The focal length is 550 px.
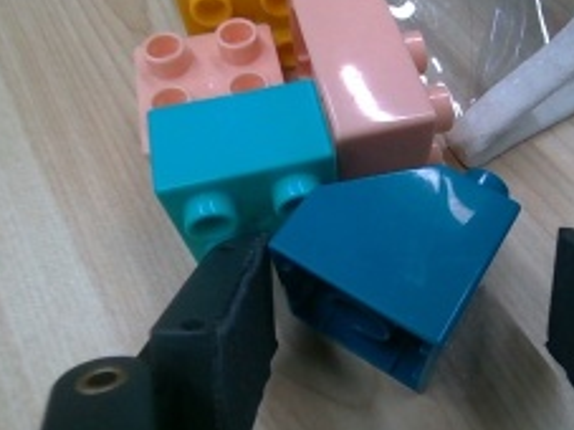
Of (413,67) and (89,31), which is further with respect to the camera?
(89,31)

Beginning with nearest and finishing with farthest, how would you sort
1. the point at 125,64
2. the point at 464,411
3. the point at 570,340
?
the point at 570,340, the point at 464,411, the point at 125,64

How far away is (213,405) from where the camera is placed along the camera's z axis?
0.065m

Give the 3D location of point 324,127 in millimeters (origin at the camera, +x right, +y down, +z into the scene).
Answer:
(7, -16, 100)

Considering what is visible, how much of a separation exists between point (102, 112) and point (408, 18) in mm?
87

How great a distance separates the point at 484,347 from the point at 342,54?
0.065 metres

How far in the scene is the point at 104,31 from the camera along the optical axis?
0.545ft

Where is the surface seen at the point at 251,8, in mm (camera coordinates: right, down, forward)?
(-8, -48, 133)

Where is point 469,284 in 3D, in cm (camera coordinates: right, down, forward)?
(2.5, 1.0, 7.3)

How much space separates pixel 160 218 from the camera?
13.3cm

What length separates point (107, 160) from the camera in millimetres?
143

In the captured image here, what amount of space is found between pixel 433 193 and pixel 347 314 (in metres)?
0.023

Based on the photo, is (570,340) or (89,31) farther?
(89,31)

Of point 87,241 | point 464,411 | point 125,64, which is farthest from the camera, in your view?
point 125,64

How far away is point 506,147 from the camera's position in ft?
0.423

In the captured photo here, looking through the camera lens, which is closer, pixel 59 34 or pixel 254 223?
pixel 254 223

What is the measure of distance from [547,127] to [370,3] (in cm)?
5.6

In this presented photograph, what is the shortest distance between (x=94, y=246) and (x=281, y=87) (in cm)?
5.8

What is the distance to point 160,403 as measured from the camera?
0.065 m

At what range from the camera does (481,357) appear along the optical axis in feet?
0.349

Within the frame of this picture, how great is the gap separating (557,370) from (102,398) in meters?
0.085

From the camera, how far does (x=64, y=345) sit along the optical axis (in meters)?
0.120

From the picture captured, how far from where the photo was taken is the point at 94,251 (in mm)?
130
